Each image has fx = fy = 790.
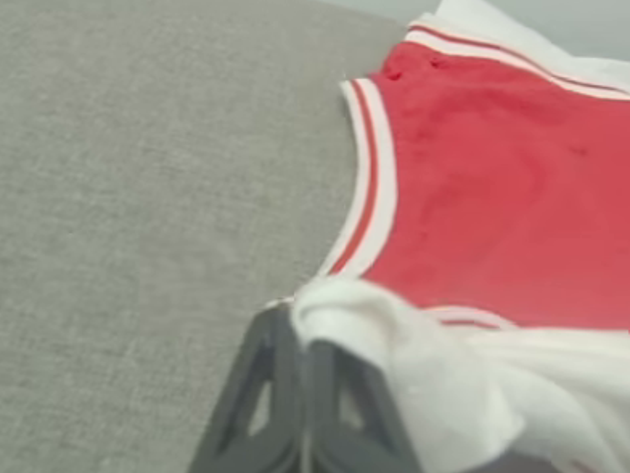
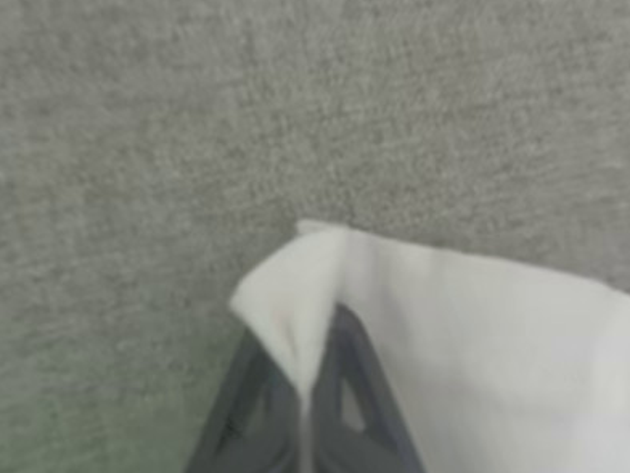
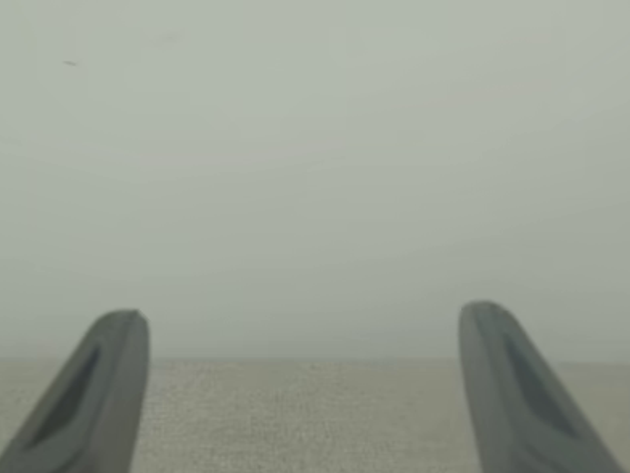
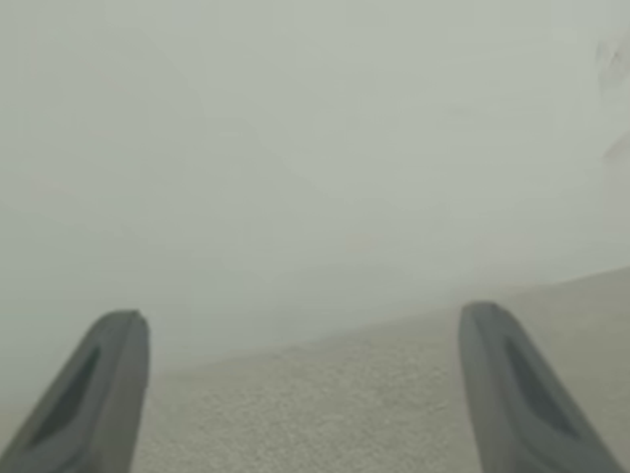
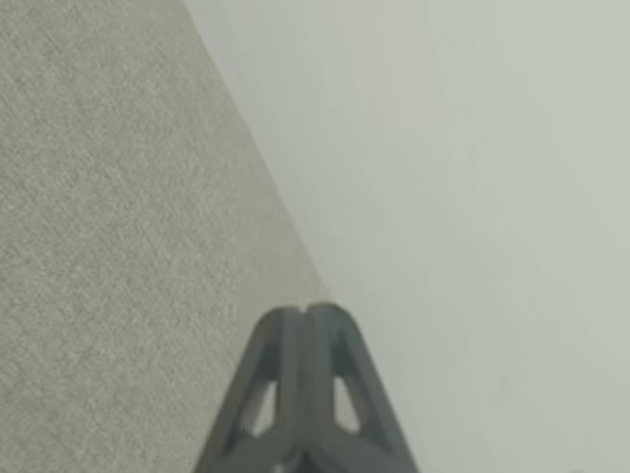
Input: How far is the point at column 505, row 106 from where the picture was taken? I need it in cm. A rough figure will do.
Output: 65 centimetres
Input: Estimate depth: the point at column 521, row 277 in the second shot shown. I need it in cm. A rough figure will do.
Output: 11 centimetres
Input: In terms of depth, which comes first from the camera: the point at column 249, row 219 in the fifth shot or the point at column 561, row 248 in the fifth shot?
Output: The point at column 249, row 219 in the fifth shot
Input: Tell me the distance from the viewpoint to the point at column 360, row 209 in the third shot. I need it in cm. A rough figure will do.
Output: 68 centimetres
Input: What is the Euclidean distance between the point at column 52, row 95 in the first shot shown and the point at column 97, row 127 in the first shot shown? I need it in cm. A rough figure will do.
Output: 3 centimetres
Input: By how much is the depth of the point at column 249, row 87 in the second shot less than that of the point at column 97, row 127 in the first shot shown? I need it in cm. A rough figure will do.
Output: 19 centimetres
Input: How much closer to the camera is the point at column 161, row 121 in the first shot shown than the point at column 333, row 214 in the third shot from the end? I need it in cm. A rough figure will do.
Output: 38 centimetres
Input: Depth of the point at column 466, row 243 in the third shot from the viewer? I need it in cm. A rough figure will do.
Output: 70 centimetres
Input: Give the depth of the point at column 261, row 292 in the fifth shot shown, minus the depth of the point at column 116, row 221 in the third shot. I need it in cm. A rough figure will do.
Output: -28 centimetres
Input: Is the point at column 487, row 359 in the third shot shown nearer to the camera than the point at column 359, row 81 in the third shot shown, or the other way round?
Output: The point at column 487, row 359 in the third shot shown
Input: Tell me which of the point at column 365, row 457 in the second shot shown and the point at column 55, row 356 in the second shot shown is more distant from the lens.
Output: The point at column 55, row 356 in the second shot shown
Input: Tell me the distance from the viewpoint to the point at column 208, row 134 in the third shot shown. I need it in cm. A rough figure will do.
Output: 65 centimetres
